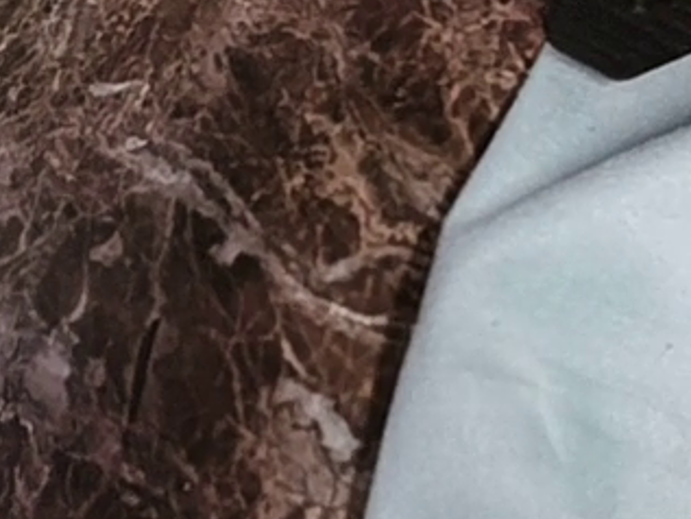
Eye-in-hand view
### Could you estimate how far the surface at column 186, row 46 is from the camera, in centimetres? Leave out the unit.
13.1

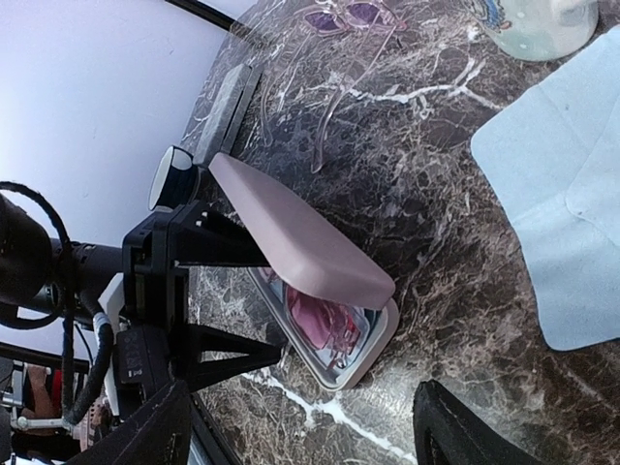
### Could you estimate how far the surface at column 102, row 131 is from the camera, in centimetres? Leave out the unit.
68.1

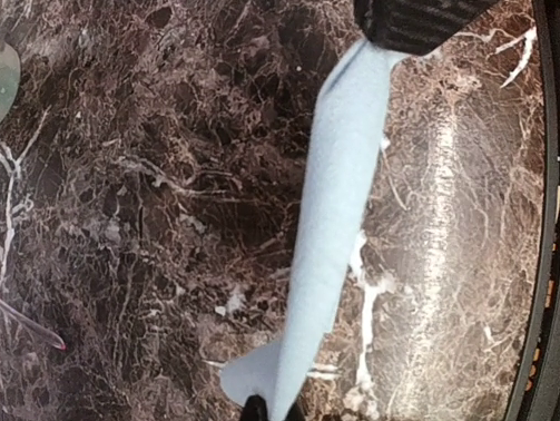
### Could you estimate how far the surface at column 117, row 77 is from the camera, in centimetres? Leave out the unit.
21.0

